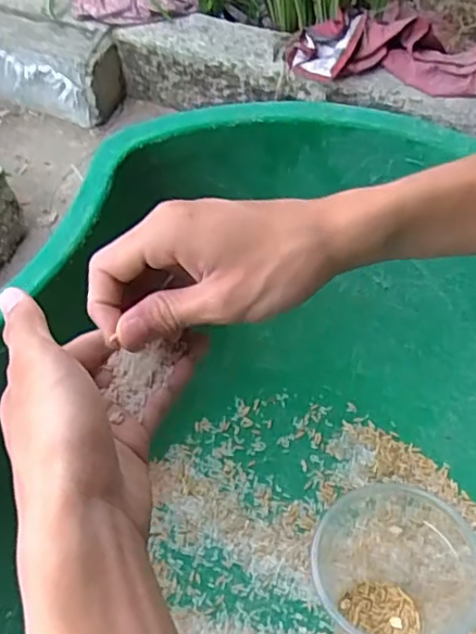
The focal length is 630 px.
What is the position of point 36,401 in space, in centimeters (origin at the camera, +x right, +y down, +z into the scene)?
(-8.3, 3.5, 26.0)

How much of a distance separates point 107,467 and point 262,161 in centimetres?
26.7

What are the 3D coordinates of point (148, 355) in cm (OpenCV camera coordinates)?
(-4.9, 2.1, 34.6)

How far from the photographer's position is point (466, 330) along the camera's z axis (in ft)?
1.56

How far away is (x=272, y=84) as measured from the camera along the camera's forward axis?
120.2 cm

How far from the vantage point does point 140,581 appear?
0.24 meters

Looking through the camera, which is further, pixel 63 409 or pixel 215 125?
pixel 215 125

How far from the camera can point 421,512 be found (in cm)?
46.9

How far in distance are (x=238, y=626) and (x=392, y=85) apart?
0.97 meters

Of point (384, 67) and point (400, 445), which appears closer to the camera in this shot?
point (400, 445)

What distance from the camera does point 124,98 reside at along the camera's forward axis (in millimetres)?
1359

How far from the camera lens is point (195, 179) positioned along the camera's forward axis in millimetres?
448

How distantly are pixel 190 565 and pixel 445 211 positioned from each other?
305mm

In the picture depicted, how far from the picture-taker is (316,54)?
113.8 centimetres

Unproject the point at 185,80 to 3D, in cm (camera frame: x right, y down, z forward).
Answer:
(-10.4, -46.7, 128.1)

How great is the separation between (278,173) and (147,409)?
8.27 inches

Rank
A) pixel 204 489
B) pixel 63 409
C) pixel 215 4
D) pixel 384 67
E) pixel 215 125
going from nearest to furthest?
1. pixel 63 409
2. pixel 215 125
3. pixel 204 489
4. pixel 384 67
5. pixel 215 4

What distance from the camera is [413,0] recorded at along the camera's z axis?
4.581 feet

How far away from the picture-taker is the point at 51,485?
0.24 metres

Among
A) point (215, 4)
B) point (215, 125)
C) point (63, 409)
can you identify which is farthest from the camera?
point (215, 4)

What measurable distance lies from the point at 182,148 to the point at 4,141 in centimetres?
106.5

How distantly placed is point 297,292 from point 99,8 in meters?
1.14

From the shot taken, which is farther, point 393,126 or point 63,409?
point 393,126
